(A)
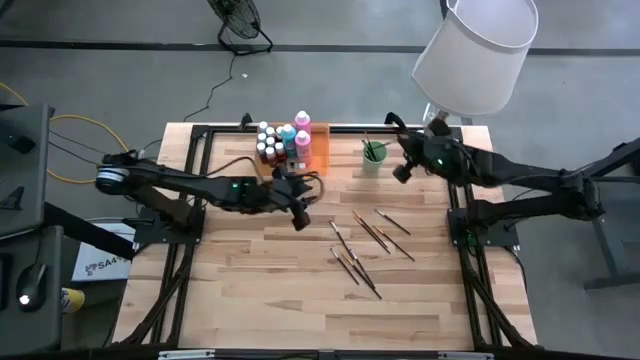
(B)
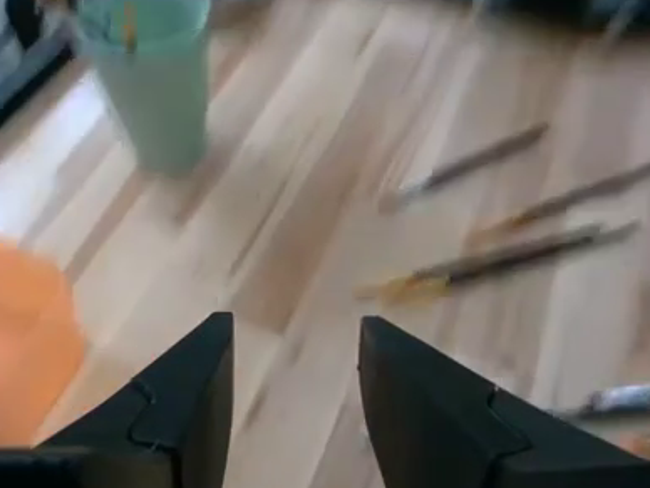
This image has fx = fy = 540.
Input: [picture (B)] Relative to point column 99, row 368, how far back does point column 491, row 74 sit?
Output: ~7.0 inches
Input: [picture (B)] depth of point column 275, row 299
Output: ~13.0 inches
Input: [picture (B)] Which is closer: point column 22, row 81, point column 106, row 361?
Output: point column 106, row 361
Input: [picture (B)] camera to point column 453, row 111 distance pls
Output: ~17.4 inches
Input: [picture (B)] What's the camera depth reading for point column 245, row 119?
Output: ~16.9 inches
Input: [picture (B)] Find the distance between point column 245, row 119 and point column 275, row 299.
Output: ~6.6 inches
